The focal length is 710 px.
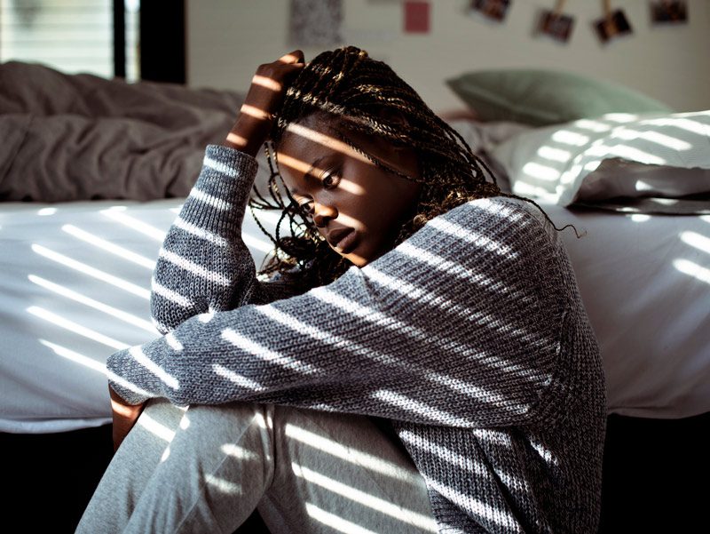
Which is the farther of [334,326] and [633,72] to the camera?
[633,72]

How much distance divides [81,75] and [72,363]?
96 cm

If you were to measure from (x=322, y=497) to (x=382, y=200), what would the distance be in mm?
358

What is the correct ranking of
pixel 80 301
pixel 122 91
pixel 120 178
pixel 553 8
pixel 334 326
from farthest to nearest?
1. pixel 553 8
2. pixel 122 91
3. pixel 120 178
4. pixel 80 301
5. pixel 334 326

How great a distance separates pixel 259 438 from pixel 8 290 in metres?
0.53

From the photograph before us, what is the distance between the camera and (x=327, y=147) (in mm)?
884

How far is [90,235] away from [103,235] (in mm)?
19

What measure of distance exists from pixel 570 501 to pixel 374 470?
0.73 feet

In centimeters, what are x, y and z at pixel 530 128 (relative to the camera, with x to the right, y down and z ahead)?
(46, -37, 189)

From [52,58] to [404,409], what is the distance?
2.56 meters

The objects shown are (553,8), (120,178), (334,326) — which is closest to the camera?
(334,326)

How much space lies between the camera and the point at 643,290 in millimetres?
1122

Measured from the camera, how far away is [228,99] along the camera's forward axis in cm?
188

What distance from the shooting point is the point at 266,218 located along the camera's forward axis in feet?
3.86

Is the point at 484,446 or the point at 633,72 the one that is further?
the point at 633,72

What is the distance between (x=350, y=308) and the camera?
0.73 meters

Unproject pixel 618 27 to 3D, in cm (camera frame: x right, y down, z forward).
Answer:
(91, -82, 246)

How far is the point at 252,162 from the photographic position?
3.12 feet

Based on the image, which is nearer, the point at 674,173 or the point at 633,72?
the point at 674,173

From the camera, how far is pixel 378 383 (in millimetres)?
774

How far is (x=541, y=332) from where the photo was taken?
0.79 metres

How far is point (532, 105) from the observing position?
191 centimetres

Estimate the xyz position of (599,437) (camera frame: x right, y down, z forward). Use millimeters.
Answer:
(290, 202, 845)
